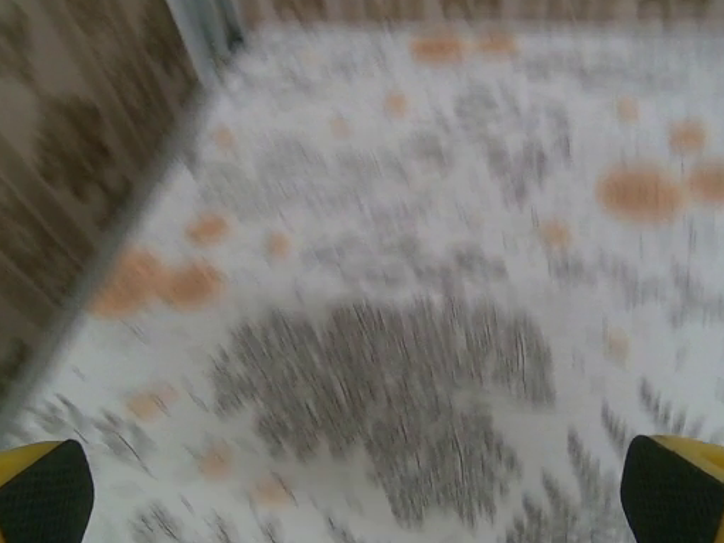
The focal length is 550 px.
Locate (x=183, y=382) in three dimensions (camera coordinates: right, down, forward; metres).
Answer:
(-0.085, 0.052, 0.260)

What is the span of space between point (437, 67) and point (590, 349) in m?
0.227

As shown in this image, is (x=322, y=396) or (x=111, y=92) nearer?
(x=322, y=396)

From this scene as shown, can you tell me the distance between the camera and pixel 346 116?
1.189ft

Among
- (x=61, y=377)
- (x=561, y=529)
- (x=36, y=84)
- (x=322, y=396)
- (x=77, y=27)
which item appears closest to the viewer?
(x=561, y=529)

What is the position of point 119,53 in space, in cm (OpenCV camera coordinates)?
(-17.4, -15.7, 38.7)

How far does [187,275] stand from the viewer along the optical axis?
29.9cm

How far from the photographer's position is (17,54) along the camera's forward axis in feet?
1.004

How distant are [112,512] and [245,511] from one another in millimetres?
58

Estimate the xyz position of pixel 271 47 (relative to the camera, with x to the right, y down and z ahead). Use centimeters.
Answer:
(-7.1, -17.5, 42.4)

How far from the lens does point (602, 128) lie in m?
0.326

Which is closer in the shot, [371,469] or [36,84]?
[371,469]

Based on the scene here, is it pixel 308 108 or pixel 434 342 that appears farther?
pixel 308 108

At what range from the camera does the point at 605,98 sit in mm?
341

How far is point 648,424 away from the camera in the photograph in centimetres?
22.3

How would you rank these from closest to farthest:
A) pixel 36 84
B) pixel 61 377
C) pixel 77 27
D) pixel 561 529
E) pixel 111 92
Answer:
pixel 561 529 < pixel 61 377 < pixel 36 84 < pixel 77 27 < pixel 111 92

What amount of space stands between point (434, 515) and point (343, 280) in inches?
4.72

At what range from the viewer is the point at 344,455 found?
0.757 feet

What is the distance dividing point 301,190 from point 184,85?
0.210 m

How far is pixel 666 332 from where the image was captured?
24.5 cm

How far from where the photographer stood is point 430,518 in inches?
8.38

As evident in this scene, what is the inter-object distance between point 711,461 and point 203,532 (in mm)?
196

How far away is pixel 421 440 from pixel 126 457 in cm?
13.0
